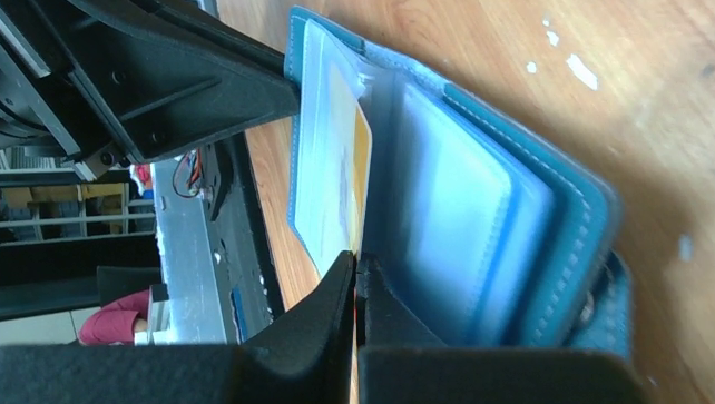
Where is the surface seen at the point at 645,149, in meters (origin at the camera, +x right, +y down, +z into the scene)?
(0.051, -0.009, 0.082)

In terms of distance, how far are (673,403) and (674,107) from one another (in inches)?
2.01

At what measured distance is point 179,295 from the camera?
2.130 feet

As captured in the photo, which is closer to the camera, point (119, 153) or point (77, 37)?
point (77, 37)

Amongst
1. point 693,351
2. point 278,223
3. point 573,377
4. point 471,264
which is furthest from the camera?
point 278,223

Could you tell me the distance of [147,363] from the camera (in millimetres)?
33

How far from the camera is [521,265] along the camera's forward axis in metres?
0.094

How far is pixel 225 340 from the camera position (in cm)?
40.2

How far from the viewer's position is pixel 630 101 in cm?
8.4

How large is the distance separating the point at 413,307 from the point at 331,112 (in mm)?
70

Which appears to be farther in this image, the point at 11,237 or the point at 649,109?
the point at 11,237

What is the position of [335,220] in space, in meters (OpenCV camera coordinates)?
(-0.007, 0.007, 0.168)

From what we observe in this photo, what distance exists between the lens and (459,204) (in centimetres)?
11.3

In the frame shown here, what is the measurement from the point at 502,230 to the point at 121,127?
176 mm

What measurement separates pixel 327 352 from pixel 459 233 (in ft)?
0.167

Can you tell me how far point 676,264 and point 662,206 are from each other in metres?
0.010

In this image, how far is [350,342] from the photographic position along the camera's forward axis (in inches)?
3.12

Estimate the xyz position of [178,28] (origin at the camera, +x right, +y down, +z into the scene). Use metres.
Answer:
(-0.073, -0.071, 0.198)

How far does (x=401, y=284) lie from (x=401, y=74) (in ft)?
0.196

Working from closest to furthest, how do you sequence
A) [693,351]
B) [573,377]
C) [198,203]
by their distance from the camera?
[573,377] < [693,351] < [198,203]

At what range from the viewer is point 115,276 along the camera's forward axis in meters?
2.770

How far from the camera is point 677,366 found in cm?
7.9

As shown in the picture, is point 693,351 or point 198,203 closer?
point 693,351
